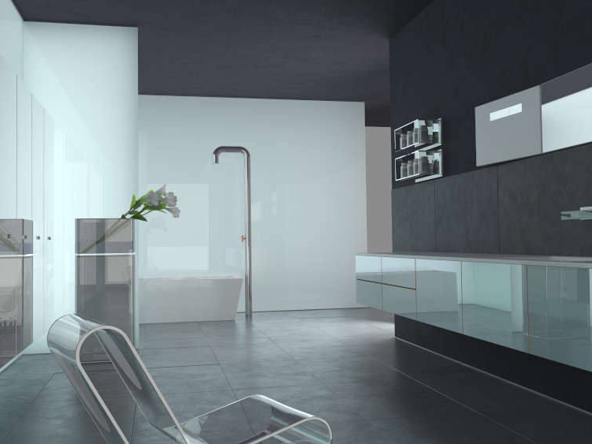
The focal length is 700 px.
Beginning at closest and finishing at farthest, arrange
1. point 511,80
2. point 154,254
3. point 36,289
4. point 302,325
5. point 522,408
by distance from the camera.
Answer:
point 522,408
point 511,80
point 36,289
point 302,325
point 154,254

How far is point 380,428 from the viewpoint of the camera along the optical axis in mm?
4533

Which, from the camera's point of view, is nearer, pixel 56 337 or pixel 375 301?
pixel 56 337

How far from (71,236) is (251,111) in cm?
514

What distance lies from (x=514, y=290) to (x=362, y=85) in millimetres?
7690

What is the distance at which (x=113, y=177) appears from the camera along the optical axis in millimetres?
8177

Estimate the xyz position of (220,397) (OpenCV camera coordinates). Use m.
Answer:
(-0.59, 1.38, 5.55)

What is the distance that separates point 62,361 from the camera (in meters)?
3.31

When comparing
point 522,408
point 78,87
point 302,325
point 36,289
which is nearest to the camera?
point 522,408

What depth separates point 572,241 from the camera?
493cm

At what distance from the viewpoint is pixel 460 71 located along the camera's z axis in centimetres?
678

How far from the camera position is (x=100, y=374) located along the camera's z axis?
6682mm

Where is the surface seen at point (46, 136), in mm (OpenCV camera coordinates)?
(-2503, -865, 7109)

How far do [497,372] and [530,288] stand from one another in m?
2.22

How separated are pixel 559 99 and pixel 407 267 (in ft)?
6.47

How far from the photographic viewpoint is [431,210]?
750 centimetres

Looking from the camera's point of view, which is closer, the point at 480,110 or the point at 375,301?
the point at 480,110

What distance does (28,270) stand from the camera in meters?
6.09

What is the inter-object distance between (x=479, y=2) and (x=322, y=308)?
723 centimetres

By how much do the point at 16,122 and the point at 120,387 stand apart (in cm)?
235

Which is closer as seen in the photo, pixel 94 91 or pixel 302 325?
pixel 94 91

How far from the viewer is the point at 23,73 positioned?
26.3 feet

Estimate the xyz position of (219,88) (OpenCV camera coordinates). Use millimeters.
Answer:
(-1273, -2223, 11675)
